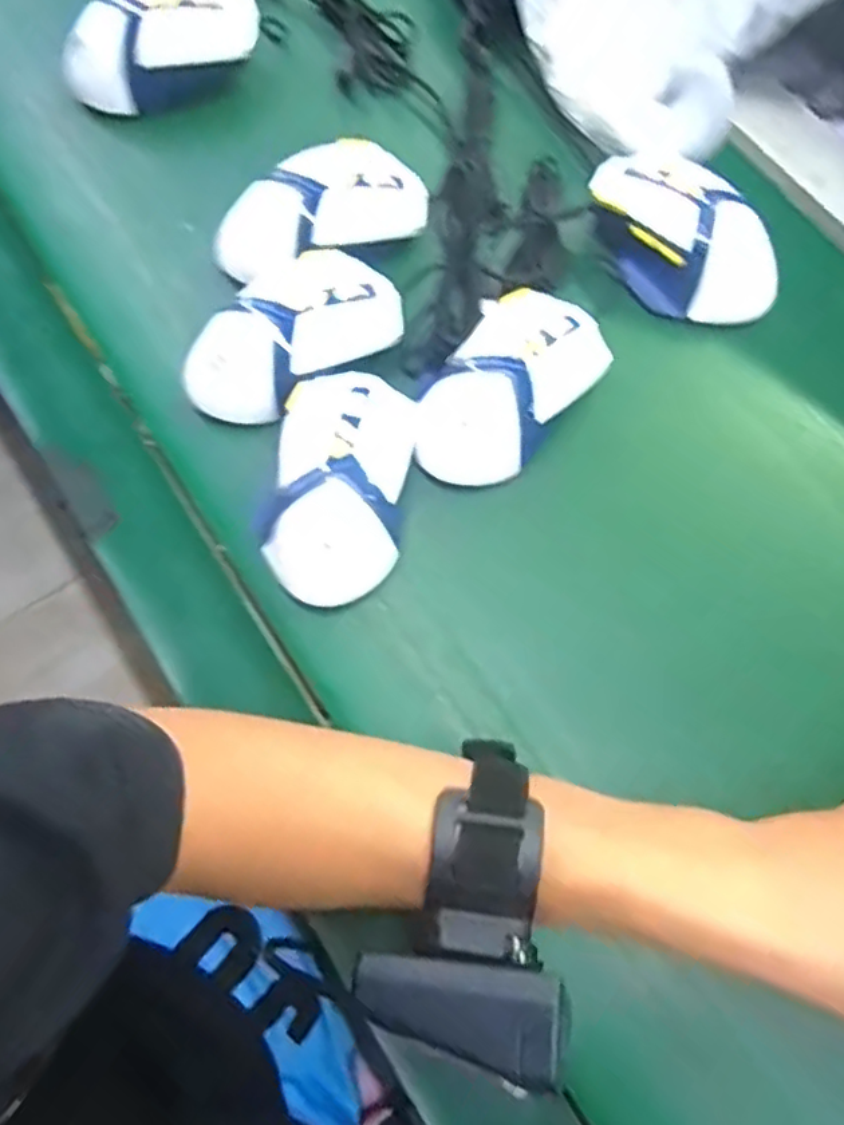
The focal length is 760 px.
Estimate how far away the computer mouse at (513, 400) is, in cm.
39.7
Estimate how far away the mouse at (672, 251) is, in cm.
43.6
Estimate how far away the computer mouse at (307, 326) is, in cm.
40.7
